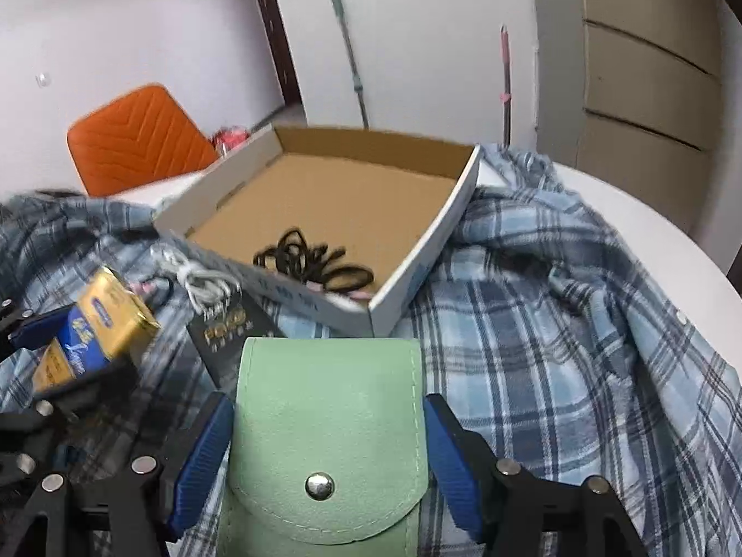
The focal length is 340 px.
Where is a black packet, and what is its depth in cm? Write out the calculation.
Location: (220, 331)
Endpoints: (204, 365), (265, 313)
Size in pixels = √((265 - 204)² + (365 - 313)²) = 80 px
Physical size ≈ 4.7 cm
Depth = focal length · physical size / size in pixels = 340 · 4.7 / 80 = 20.0 cm
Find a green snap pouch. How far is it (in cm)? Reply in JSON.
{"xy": [328, 458], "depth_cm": 10.5}
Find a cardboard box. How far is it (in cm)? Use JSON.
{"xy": [389, 197], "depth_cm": 27.6}
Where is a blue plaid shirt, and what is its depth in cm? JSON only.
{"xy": [554, 346], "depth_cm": 16.1}
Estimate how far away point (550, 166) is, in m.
0.29
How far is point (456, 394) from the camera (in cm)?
16.0
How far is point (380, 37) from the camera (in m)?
0.93
